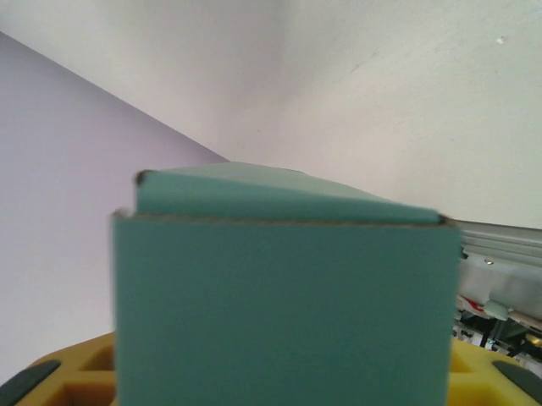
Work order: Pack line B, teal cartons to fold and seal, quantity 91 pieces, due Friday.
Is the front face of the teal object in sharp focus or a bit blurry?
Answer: A bit blurry
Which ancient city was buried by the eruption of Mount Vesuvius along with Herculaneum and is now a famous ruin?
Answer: Pompeii was buried by the eruption in AD 79.
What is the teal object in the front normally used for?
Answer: Holding or packaging things
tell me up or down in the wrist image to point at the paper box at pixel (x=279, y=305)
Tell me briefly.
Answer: Up.
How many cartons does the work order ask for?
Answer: 91 pieces
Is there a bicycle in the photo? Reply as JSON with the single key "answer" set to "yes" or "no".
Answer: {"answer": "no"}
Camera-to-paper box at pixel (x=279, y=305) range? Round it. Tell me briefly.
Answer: Maybe 5 cm.
